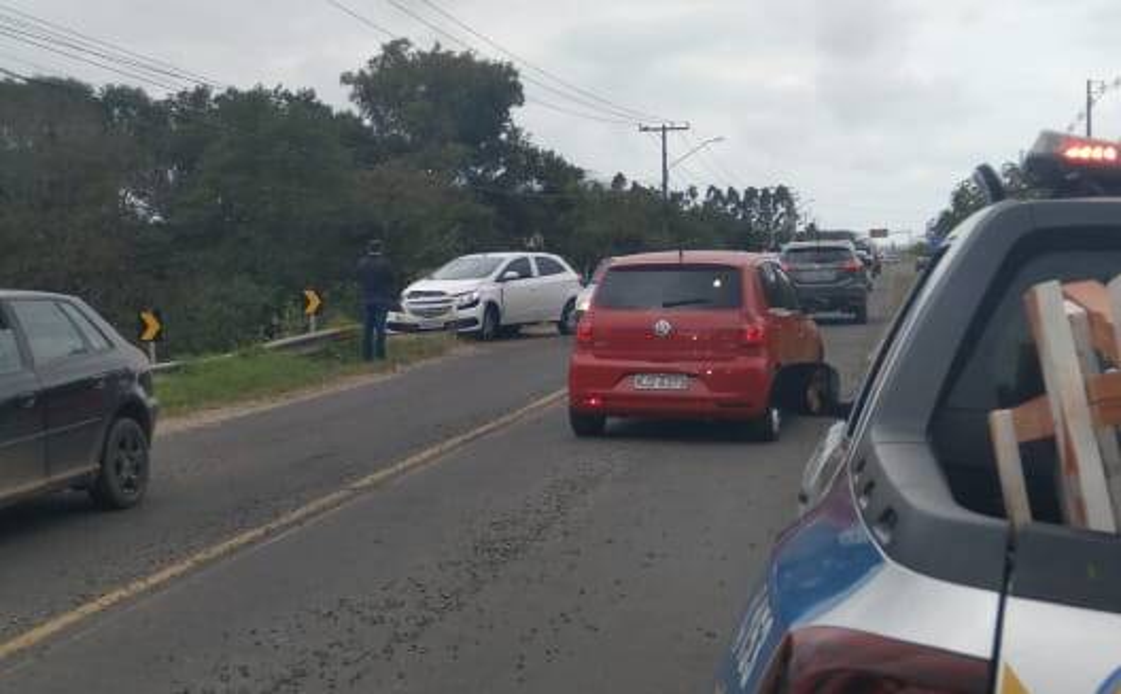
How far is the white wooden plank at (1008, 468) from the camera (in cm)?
202.0
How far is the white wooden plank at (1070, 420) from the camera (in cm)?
200.5
